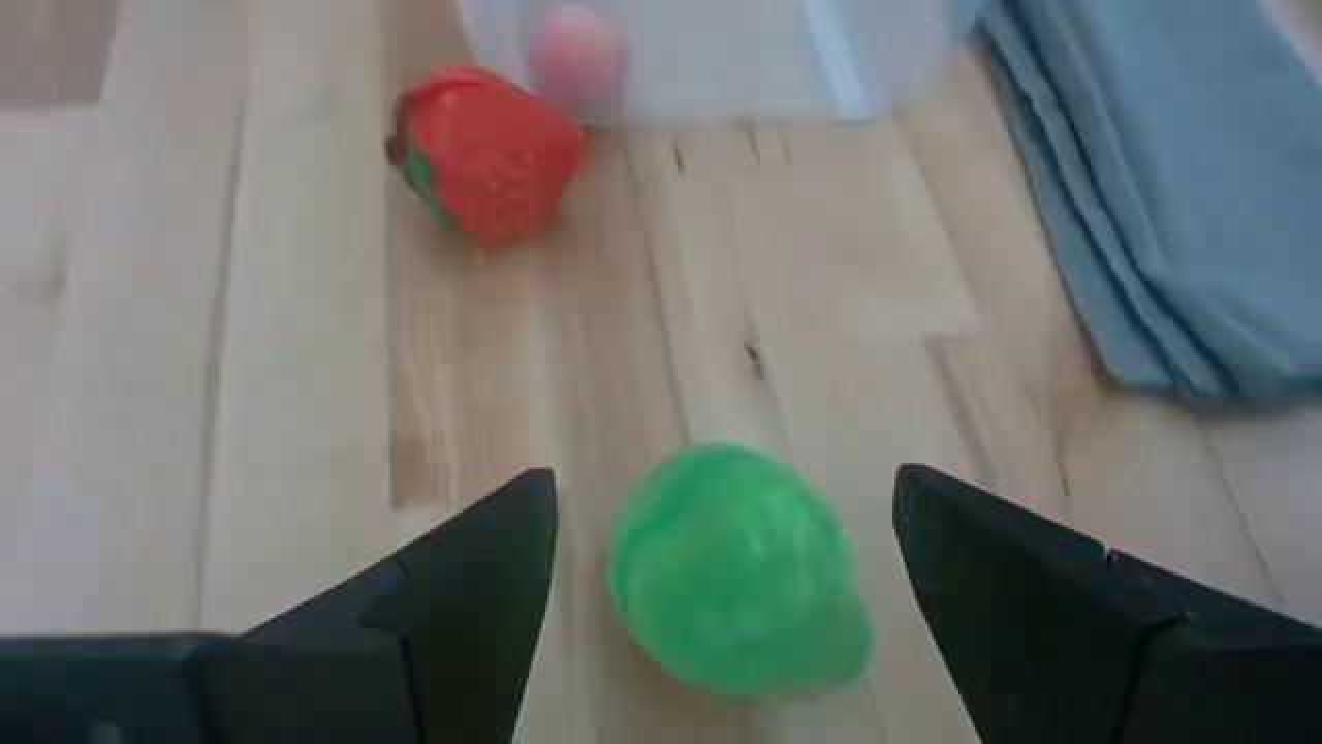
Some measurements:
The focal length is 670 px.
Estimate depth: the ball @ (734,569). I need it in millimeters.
129 millimeters
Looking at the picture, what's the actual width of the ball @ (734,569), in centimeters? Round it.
5 centimeters
